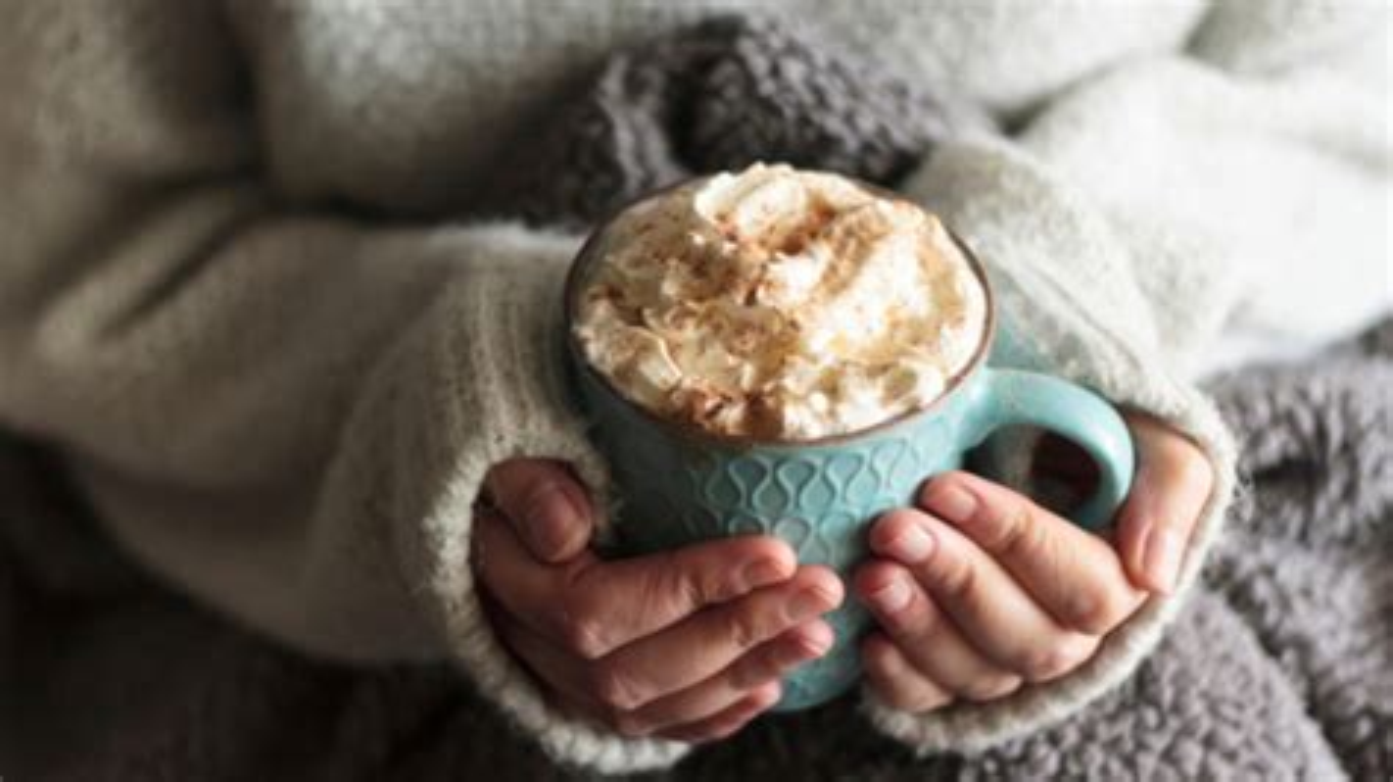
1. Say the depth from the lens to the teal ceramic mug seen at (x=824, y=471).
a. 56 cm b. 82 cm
a. 56 cm
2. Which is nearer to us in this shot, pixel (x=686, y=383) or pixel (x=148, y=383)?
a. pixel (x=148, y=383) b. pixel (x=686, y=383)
b. pixel (x=686, y=383)
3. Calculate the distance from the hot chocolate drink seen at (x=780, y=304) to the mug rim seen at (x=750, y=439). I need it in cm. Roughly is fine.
3 cm.
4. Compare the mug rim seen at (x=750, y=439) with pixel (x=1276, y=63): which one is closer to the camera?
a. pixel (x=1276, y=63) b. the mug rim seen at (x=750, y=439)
b. the mug rim seen at (x=750, y=439)
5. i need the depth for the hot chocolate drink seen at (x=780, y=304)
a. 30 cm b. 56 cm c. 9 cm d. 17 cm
b. 56 cm
